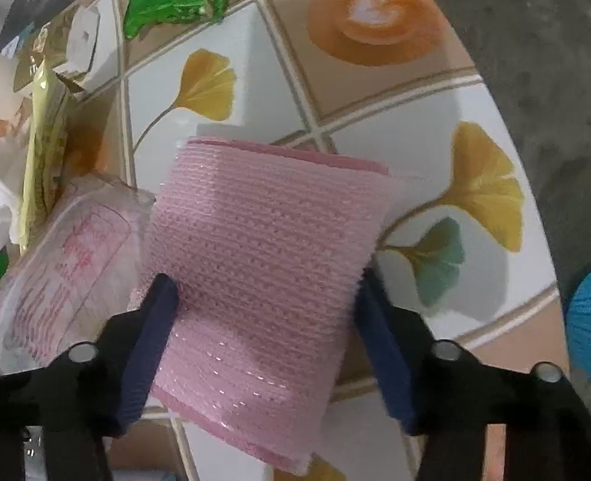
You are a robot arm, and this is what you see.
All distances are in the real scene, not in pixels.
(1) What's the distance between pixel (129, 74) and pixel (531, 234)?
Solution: 9.2in.
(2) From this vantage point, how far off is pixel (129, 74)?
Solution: 7.7in.
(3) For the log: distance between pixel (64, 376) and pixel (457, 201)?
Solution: 5.3in.
